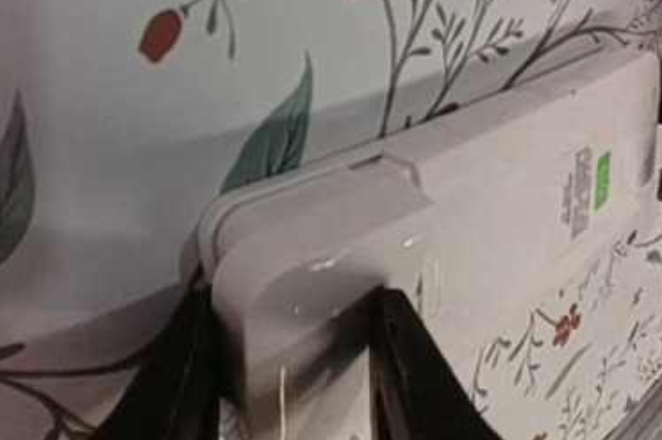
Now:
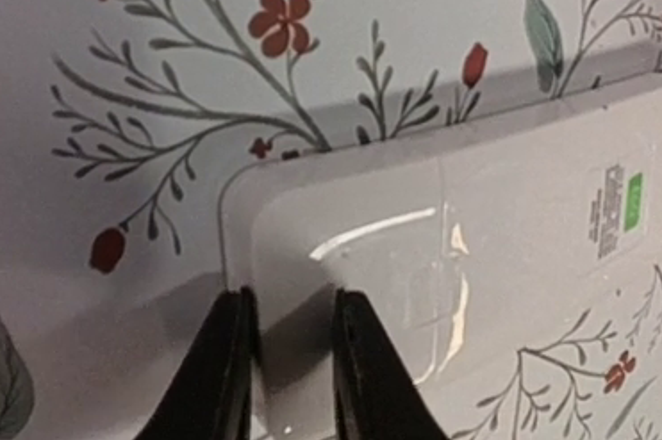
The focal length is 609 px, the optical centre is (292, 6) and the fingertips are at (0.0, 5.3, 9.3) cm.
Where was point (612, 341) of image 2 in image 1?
[567, 288]
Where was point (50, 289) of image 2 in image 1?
[87, 69]
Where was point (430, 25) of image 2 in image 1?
out of view
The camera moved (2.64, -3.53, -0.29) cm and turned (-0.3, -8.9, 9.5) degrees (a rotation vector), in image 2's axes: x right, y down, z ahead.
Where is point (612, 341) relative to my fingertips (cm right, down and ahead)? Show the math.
In image 1: (567, 288)
Lens distortion: too large to triangulate
Estimated depth ≈ 15.9 cm
Right of the camera ≈ 10.4 cm
Down from the camera ≈ 10.9 cm
Offset = (right, down, depth) - fingertips = (10.4, 10.9, 15.9) - (0.0, 5.3, 9.3) = (10.4, 5.6, 6.6) cm
Between the fingers? no
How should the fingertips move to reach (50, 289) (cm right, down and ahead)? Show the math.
In image 1: (87, 69)
Lens distortion: too large to triangulate
Estimated depth ≈ 8.9 cm
Right of the camera ≈ -4.0 cm
Down from the camera ≈ 4.7 cm
Offset = (right, down, depth) - fingertips = (-4.0, 4.7, 8.9) - (0.0, 5.3, 9.3) = (-4.0, -0.6, -0.4) cm
Between the fingers? maybe
